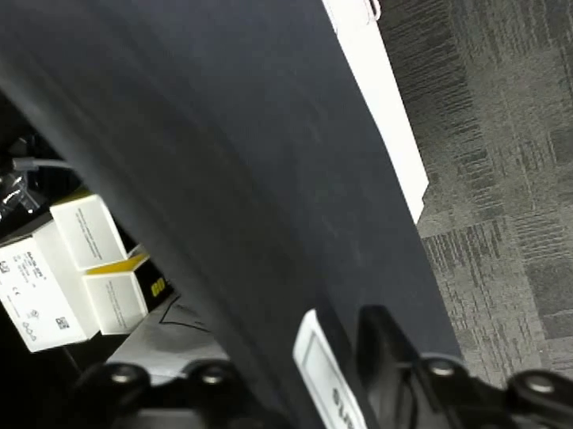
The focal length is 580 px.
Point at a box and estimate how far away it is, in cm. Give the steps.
Position in the image: (99, 244)
Edges: (72, 195), (110, 263)
Size in pixels = √((110 − 72)² + (263 − 195)²) = 78 px
True size ≈ 5.1 cm
Distance from the camera = focal length × true size / size in pixels = 580 × 5.1 / 78 = 37.9 cm
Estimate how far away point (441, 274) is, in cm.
141.1
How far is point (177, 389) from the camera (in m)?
0.12
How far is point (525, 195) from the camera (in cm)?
125.3
